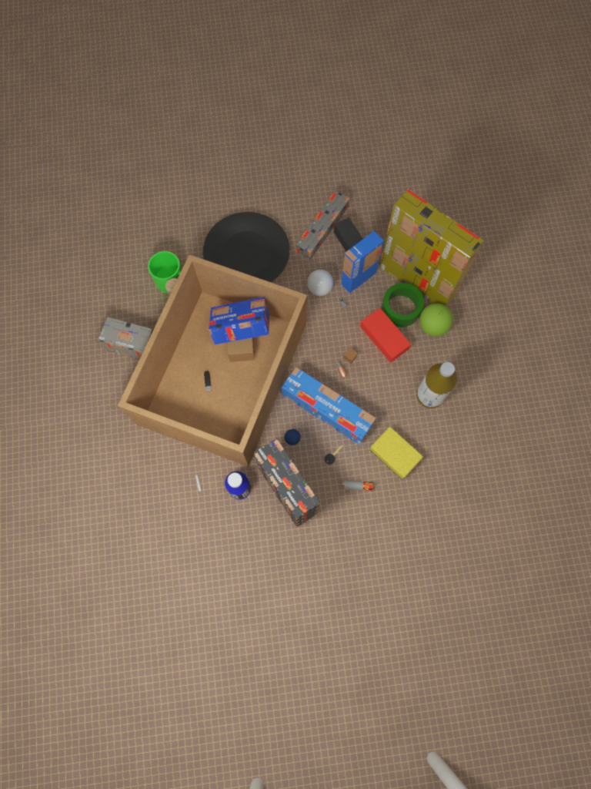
**Question:** Let me know the depth of the spot at pixel (x=216, y=309).
1. 1.60 meters
2. 0.15 meters
3. 0.73 meters
4. 0.33 meters
**Answer:** 1. 1.60 meters

**Question:** Give the depth of the plate at (x=248, y=245) relative to the camera.
1. 1.75 meters
2. 3.52 meters
3. 2.49 meters
**Answer:** 1. 1.75 meters

**Question:** Need the farther of the spot at pixel (x=334, y=225) and the box at (x=428, y=249) from the camera.
1. the box at (x=428, y=249)
2. the spot at pixel (x=334, y=225)
**Answer:** 2. the spot at pixel (x=334, y=225)

**Question:** i need the depth for the spot at pixel (x=37, y=703)
1. 0.93 meters
2. 1.44 meters
3. 2.22 meters
4. 3.42 meters
**Answer:** 2. 1.44 meters

**Question:** distance camera the spot at pixel (x=180, y=364)
1. 0.49 meters
2. 3.06 meters
3. 1.66 meters
4. 0.90 meters
**Answer:** 3. 1.66 meters

**Question:** Let me check the distance from the box at (x=428, y=249) to the plate at (x=248, y=245).
1. 0.35 meters
2. 0.50 meters
3. 0.72 meters
**Answer:** 2. 0.50 meters

**Question:** How far does the battery at (x=357, y=485) lie from the point of view of this shot?
1. 1.55 meters
2. 0.72 meters
**Answer:** 1. 1.55 meters

**Question:** Is the spot at pixel (x=439, y=292) out past 3 meters from the camera?
1. Yes
2. No
**Answer:** 2. No

